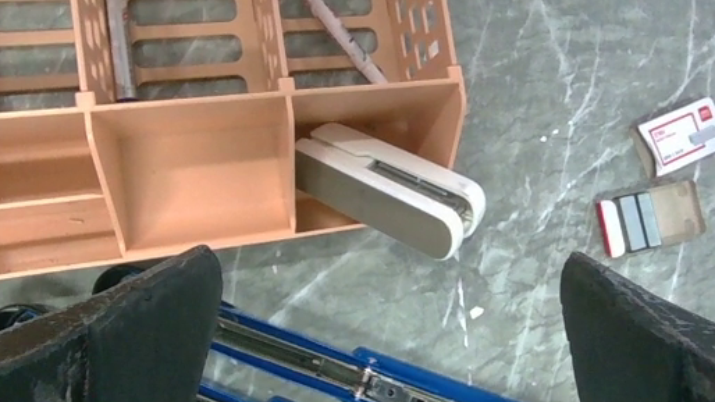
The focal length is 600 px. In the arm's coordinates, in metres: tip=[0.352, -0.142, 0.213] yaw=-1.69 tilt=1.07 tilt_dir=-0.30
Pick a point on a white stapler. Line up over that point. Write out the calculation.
White stapler: pixel (416, 201)
Where the gripper would land: (289, 270)
Gap right in the image ≈ 0.048 m
Gap up in the image ≈ 0.033 m
Image right, in the arm's axes = (cos(yaw), sin(yaw)) = (cos(-1.69), sin(-1.69)) = (-0.119, -0.993)
Image up, in the arm's axes = (-sin(yaw), cos(yaw)) = (0.993, -0.119)
Move = gap right × image right + gap up × image up = 0.048 × (-0.119, -0.993) + 0.033 × (0.993, -0.119) = (0.027, -0.052) m
Target = tip + move = (0.352, -0.142) + (0.027, -0.052) = (0.379, -0.194) m
Distance to move = √(0.027² + (-0.052)²) = 0.059 m
Lined up already (within 0.02 m)? 0.059 ≥ 0.02, so no
